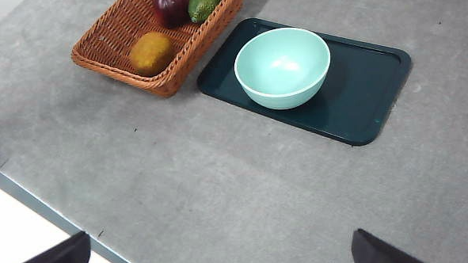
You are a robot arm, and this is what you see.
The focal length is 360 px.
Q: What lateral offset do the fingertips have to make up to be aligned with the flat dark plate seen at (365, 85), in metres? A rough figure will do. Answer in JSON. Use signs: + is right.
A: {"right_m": 0.19}
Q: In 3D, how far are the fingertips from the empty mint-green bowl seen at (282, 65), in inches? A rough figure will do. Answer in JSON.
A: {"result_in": 17}
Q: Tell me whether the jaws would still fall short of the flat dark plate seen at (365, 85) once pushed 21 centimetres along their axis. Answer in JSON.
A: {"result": true}
